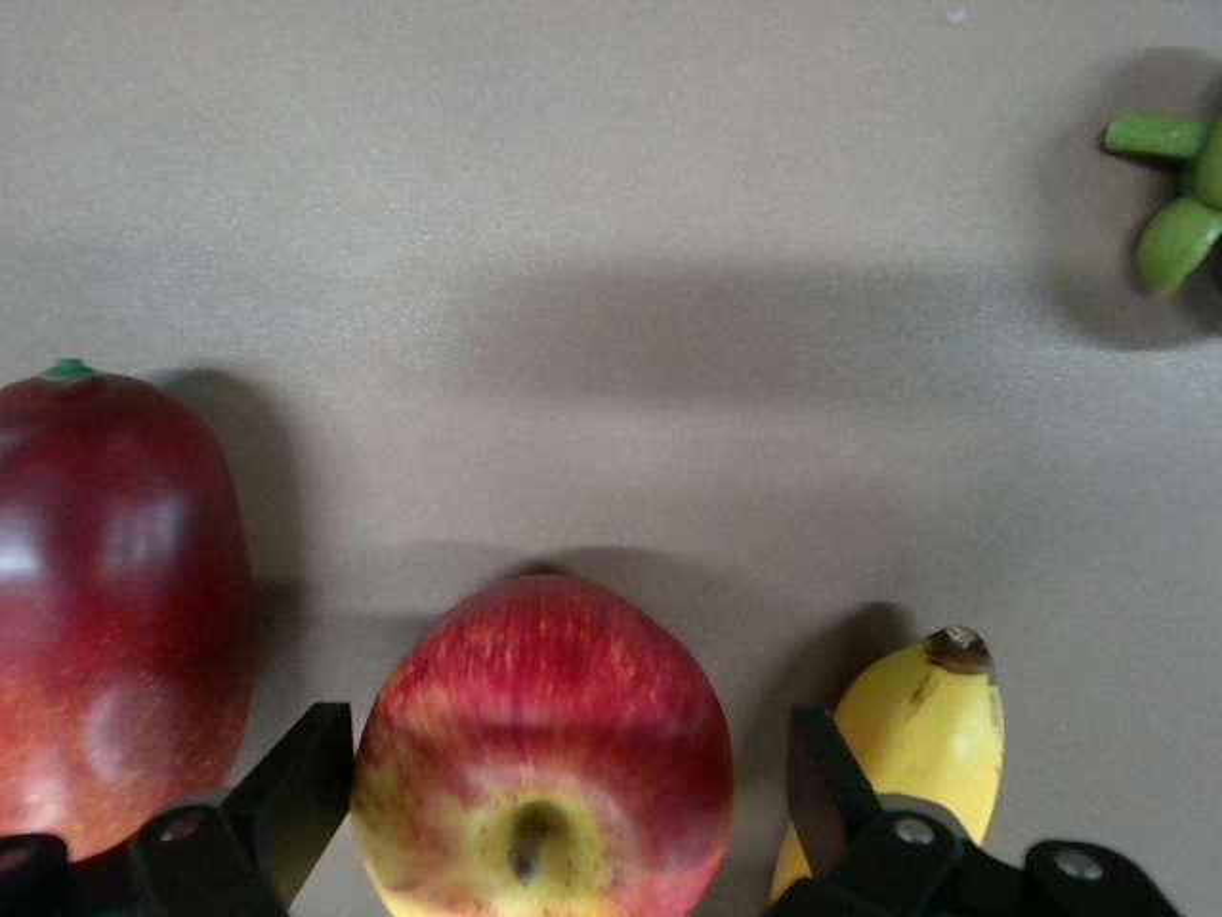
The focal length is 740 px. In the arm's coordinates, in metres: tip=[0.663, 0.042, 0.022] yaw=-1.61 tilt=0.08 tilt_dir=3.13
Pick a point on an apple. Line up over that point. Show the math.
Apple: at (545, 767)
Spot straight below the gripper: (570, 746)
Gap right in the image ≈ -0.002 m
Gap up in the image ≈ 0.017 m (as if seen from straight overhead; perspective puts the point's pixel below the landing spot)
Image right, in the arm's axes = (cos(yaw), sin(yaw)) = (cos(-1.61), sin(-1.61)) = (-0.039, -0.999)
Image up, in the arm's axes = (-sin(yaw), cos(yaw)) = (0.999, -0.039)
Move = gap right × image right + gap up × image up = -0.002 × (-0.039, -0.999) + 0.017 × (0.999, -0.039) = (0.017, 0.001) m
Goal = tip + move = (0.663, 0.042) + (0.017, 0.001) = (0.680, 0.043) m
Length of the move = √(0.017² + 0.001²) = 0.017 m
Lined up already (within 0.02 m)? 0.017 < 0.02, so yes
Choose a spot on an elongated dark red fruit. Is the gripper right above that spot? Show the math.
Elongated dark red fruit: at (115, 612)
Spot straight below the gripper: (570, 746)
Gap right in the image ≈ -0.081 m
Gap up in the image ≈ 0.042 m
Image right, in the arm's axes = (cos(yaw), sin(yaw)) = (cos(-1.61), sin(-1.61)) = (-0.039, -0.999)
Image up, in the arm's axes = (-sin(yaw), cos(yaw)) = (0.999, -0.039)
Move = gap right × image right + gap up × image up = -0.081 × (-0.039, -0.999) + 0.042 × (0.999, -0.039) = (0.045, 0.079) m
Goal = tip + move = (0.663, 0.042) + (0.045, 0.079) = (0.708, 0.121) m
Length of the move = √(0.045² + 0.079²) = 0.091 m
Lined up (within 0.02 m)? 0.091 ≥ 0.02, so no
